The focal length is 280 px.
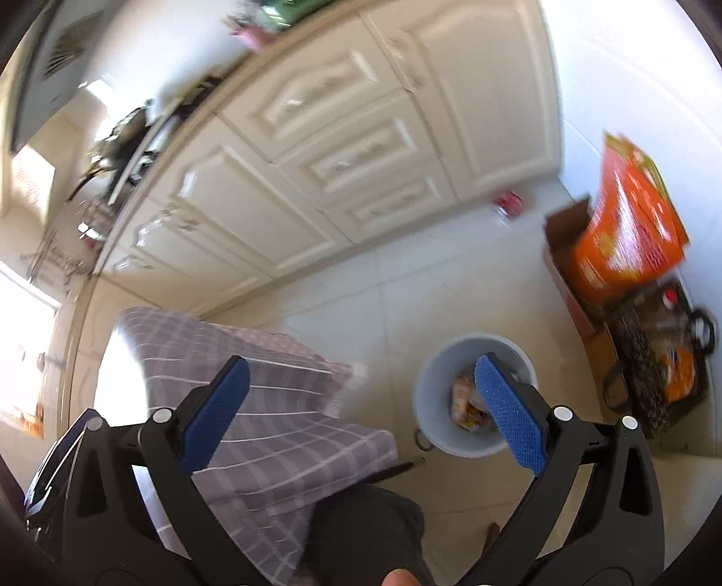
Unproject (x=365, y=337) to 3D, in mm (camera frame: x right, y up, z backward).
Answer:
(11, -199, -945)

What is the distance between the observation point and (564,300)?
25.34 inches

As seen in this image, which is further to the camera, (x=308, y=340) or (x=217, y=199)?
(x=308, y=340)

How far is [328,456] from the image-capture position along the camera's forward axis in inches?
9.63

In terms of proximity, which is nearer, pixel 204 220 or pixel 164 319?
pixel 164 319

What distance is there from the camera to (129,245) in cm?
86.2

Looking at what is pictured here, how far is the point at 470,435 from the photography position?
58.3 cm

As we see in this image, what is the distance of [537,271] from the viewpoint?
0.735 metres

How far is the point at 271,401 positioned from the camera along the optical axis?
0.325 m

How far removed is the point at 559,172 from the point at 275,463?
3.651 ft

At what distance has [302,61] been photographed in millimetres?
454

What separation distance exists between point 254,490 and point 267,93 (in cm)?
70.7

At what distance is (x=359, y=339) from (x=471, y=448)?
1.881ft

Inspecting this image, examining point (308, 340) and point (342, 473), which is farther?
point (308, 340)

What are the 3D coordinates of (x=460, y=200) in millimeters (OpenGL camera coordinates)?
(329, 264, -872)

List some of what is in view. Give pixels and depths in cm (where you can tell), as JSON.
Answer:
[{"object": "trash bin", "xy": [433, 406], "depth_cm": 57.4}, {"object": "checked cloth", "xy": [271, 406], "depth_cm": 32.2}, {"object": "orange bag", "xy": [627, 235]}, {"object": "dark patterned bag", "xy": [654, 361]}]

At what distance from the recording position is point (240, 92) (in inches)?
19.33

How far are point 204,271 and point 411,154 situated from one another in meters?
0.972
